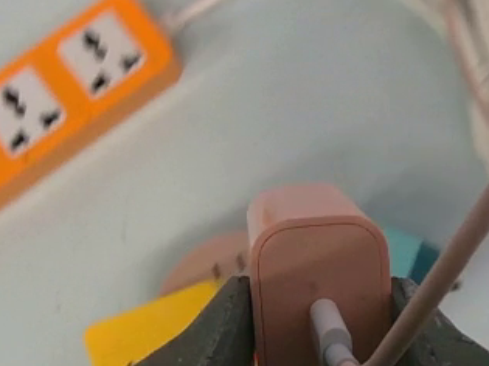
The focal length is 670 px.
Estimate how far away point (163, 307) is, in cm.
27.4
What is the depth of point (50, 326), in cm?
35.6
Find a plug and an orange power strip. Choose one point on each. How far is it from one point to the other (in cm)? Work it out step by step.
Plug: at (319, 253), depth ≈ 12.7 cm
Orange power strip: at (90, 75), depth ≈ 33.8 cm
Difference across the image ≈ 14.1 cm
Depth difference = 33.8 - 12.7 = 21.1 cm
Distance = sqrt(difference across the image^2 + depth difference^2) = sqrt(14.1^2 + 21.1^2) = 25.4 cm
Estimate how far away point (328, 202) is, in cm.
14.0
